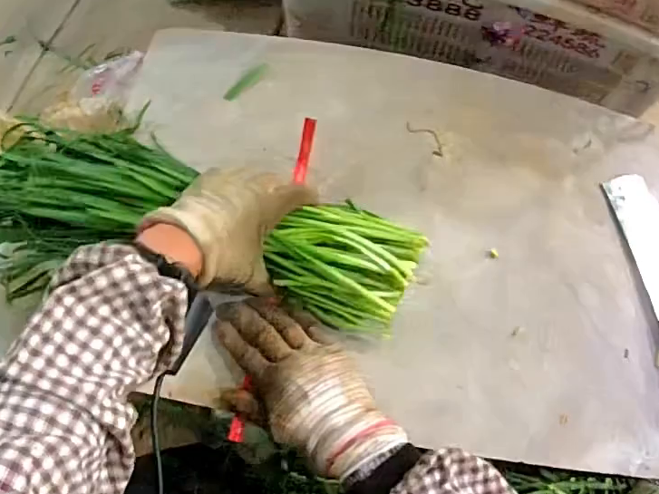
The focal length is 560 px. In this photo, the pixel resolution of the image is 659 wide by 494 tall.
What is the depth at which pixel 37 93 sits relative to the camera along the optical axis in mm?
978

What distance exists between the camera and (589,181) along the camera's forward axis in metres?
0.580

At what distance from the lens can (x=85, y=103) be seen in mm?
676

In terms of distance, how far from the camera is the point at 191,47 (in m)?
0.610

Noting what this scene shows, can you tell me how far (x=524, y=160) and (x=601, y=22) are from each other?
0.269m

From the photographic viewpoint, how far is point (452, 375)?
49.3 cm

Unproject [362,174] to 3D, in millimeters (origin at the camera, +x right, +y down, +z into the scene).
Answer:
(34, -75, 571)

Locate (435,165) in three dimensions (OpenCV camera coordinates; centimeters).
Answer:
(11.1, -8.7, 57.6)

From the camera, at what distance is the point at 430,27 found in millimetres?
744

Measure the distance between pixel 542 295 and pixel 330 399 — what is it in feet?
0.805

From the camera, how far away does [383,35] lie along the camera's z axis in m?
0.782

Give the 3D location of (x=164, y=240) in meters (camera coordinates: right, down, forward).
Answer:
(-0.121, -0.006, 0.399)

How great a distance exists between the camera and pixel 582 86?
79.0 centimetres

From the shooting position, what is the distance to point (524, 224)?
557mm
